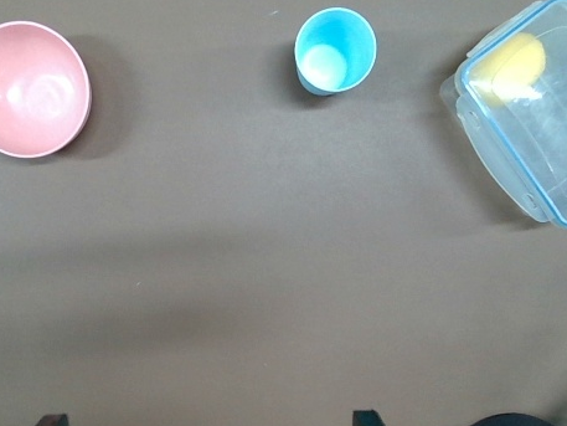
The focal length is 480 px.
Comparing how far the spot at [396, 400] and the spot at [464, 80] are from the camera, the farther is the spot at [396, 400].
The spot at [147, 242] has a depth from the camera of 541 millimeters.
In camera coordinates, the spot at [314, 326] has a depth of 560 millimeters.
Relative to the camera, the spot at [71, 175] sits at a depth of 531 millimeters.
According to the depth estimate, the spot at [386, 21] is 543 millimeters from the camera.
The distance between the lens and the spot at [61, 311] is 539 millimeters.
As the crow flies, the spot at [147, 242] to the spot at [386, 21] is 360 millimeters.
